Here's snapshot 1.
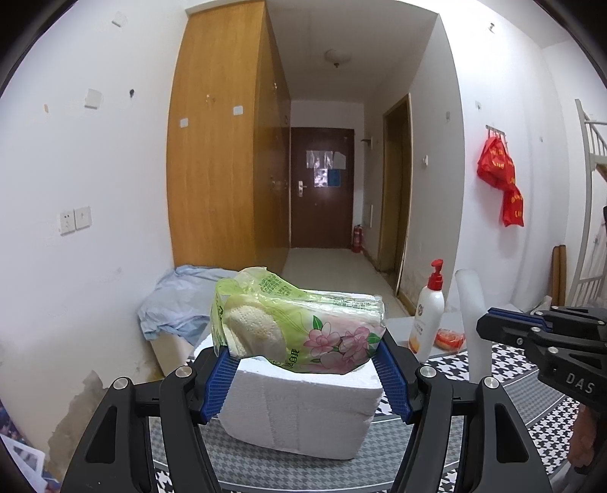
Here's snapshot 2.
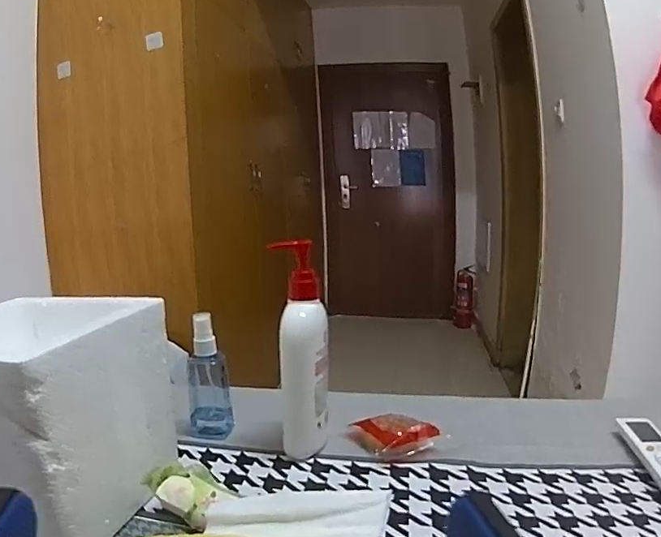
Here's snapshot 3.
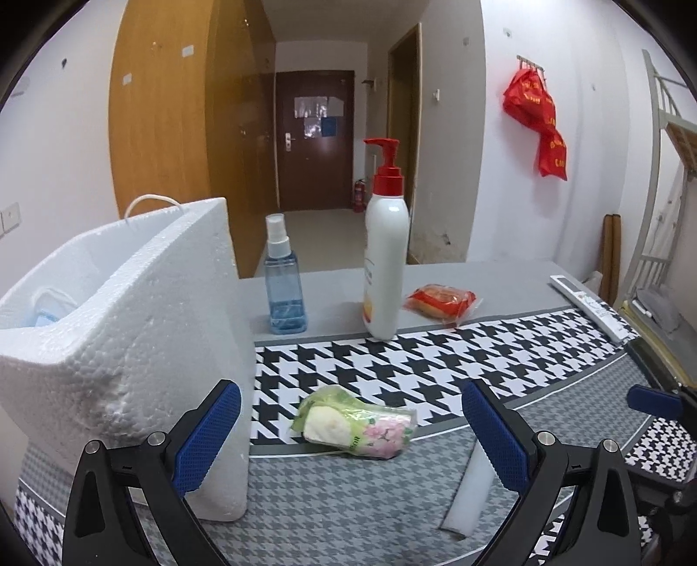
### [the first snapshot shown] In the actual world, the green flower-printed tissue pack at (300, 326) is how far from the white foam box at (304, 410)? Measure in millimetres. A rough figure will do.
141 mm

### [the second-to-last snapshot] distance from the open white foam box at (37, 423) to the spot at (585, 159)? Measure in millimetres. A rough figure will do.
1679 mm

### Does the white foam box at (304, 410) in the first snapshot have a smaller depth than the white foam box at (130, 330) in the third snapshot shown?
No

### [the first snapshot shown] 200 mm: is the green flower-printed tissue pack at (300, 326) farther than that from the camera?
No

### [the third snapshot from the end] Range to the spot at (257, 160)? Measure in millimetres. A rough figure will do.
1332 mm

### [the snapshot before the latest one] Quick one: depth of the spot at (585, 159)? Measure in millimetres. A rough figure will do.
1483 mm

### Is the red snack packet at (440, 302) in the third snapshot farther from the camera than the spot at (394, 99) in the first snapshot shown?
No

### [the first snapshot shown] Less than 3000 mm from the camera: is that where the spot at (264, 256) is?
Yes

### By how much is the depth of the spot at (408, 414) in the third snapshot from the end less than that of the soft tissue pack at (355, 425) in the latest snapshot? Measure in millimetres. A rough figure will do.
110 mm

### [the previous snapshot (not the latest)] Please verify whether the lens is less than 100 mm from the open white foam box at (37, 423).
No

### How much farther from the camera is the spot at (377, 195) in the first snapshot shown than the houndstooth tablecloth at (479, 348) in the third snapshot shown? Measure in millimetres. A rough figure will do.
2658 mm

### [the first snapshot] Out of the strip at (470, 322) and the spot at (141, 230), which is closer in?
The strip at (470, 322)

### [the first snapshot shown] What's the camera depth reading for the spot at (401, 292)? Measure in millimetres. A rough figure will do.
2169 mm

